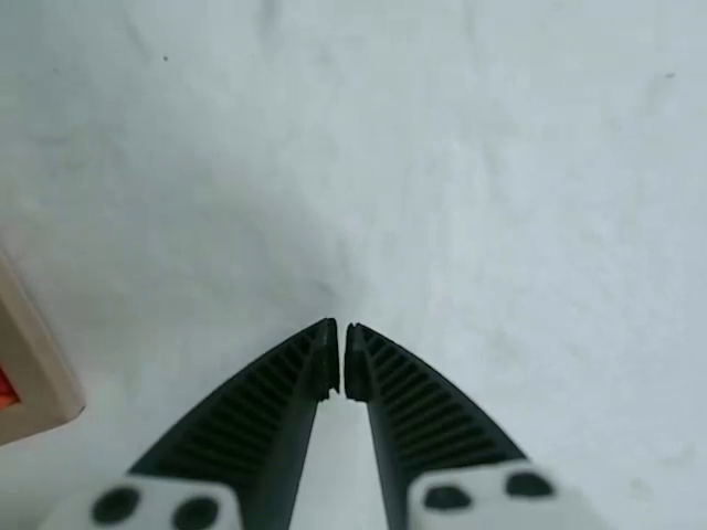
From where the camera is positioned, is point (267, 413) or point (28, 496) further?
point (28, 496)

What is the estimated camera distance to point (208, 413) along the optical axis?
0.095 metres

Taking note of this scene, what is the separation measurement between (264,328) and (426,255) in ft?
0.168

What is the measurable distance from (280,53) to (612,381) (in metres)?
0.138

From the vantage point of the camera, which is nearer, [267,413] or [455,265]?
[267,413]

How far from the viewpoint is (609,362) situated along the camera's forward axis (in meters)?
0.156

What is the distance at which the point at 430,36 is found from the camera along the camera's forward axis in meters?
0.126

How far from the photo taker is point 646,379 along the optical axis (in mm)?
159

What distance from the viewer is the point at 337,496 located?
16.5 centimetres

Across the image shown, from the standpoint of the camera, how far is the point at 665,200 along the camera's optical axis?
14.4 centimetres

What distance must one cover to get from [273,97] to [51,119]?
5.5cm

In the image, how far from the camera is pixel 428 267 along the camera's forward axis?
143 mm

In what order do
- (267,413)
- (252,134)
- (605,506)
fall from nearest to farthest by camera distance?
(267,413) → (252,134) → (605,506)

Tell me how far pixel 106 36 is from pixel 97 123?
2.0 cm

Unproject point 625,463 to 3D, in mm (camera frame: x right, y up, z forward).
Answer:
(94, -69, 169)

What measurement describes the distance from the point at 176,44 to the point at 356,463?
0.132 metres

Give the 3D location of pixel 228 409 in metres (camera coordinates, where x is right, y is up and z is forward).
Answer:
(-0.023, -0.029, 0.097)

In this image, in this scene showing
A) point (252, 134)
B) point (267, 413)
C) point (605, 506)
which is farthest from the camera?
point (605, 506)

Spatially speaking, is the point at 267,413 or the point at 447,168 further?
the point at 447,168

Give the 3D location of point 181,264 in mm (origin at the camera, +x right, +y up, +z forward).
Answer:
(-45, -2, 138)

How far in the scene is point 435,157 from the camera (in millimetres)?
134

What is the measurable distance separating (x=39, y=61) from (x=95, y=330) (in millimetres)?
71

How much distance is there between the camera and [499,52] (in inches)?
5.06
